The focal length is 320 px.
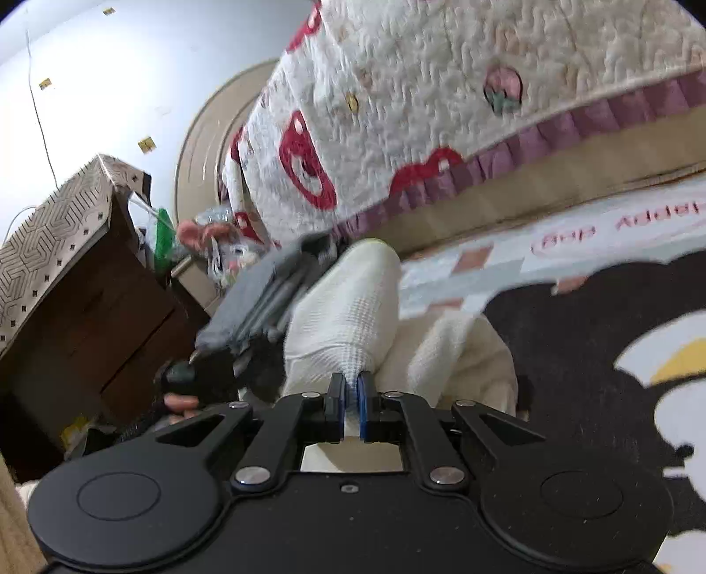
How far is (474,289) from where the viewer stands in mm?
414

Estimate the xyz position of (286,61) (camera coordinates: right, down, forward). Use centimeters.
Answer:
(-13.9, -55.1, 58.2)

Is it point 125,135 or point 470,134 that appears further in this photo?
point 125,135

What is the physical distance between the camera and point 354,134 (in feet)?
1.90

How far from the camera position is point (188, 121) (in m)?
1.40

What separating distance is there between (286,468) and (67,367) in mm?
950

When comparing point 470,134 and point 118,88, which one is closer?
point 470,134

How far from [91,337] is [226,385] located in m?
0.63

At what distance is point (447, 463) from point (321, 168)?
738 millimetres

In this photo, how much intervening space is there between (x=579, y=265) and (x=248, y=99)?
5.597ft

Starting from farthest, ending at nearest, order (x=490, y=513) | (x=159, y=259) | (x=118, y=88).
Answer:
1. (x=118, y=88)
2. (x=159, y=259)
3. (x=490, y=513)

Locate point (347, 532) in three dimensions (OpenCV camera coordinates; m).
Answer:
(0.000, 0.036, 0.044)

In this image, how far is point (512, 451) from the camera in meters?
0.06

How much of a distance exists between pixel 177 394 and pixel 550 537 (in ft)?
1.18

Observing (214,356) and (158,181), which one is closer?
(214,356)

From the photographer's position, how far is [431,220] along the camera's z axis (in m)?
0.61

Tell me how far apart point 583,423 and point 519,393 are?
0.07 m

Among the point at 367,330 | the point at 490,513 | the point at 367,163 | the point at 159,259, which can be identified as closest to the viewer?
the point at 490,513

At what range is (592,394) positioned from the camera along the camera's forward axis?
18.4 centimetres

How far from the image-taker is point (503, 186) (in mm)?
464

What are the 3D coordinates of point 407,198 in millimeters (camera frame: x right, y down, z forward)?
(113, -207, 606)

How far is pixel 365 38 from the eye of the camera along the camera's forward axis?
0.41 m

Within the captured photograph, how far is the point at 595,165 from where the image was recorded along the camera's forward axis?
33.1 cm
